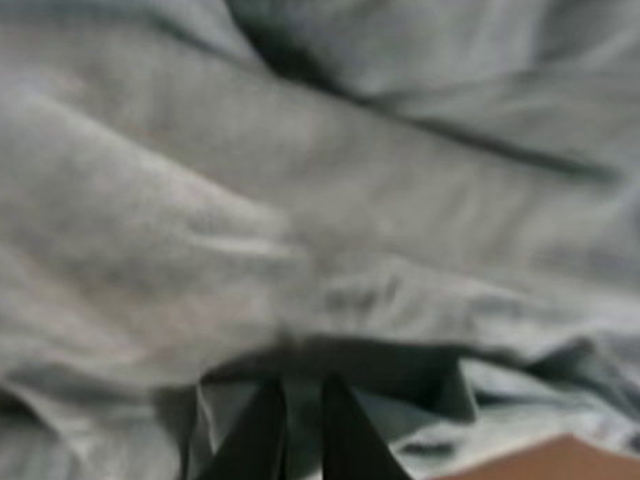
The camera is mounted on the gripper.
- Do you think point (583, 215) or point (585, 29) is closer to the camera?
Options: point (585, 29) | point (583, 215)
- point (585, 29)
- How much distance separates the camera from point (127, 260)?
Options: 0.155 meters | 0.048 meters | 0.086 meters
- 0.086 meters
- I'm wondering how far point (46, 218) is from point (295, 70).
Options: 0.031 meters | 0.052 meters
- 0.052 meters
